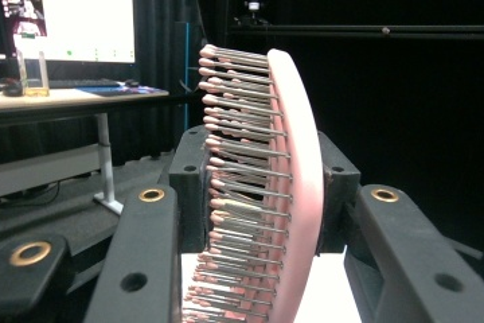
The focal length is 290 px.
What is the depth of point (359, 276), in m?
0.078
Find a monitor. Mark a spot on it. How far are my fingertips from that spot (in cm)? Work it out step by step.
Where the fingertips would meet: at (258, 166), depth: about 11.2 cm
Monitor: at (82, 28), depth: about 139.5 cm
Forward = object depth - fingertip depth = 139.5 - 11.2 = 128.3 cm
Right of the fingertips: about -73.1 cm
Down from the fingertips: about -64.1 cm
Total distance = sqrt(forward^2 + right^2 + down^2) = sqrt(128.3^2 + (-73.1)^2 + (-64.1)^2) = 161.0 cm
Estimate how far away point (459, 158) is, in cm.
92.5
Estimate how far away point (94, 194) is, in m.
1.898
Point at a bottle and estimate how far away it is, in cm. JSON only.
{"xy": [34, 74], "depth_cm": 103.3}
